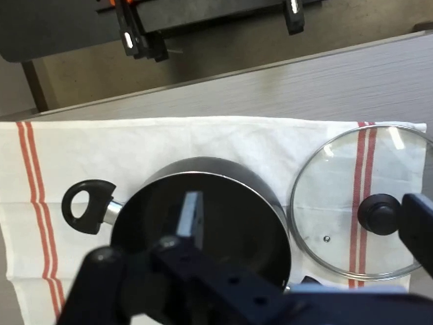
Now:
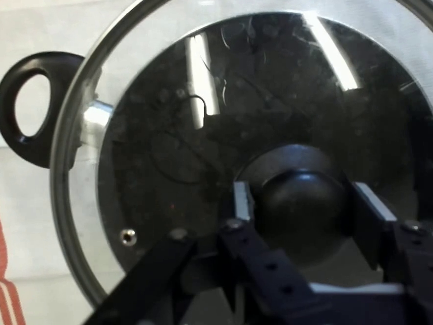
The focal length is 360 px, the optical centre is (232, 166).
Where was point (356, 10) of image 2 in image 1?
[271, 143]
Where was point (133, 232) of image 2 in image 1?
hidden
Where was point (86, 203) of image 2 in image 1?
hidden
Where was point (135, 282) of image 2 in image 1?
on the gripper
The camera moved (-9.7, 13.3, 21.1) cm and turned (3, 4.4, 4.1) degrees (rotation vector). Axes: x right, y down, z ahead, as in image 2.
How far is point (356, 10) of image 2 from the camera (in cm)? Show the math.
In image 1: (271, 143)
Lens distortion: small
Corrected for the turn = (271, 143) rotated by (-3, -4.4, -4.1) degrees = (242, 160)
Shift in y = 160 - 10 = 150 px
Pixels from centre = 160 - 166 = -6 px
Depth = (focal length × move down - pixels from centre × move ahead) / shift = (360 × 13.3 - (-6) × 21.1) / 150 = (4788 - (-126.6)) / 150 = 4914.6 / 150 = 32.8 cm
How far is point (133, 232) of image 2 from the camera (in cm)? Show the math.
In image 1: hidden, so can't triangulate
Depth ≈ 20.6 cm
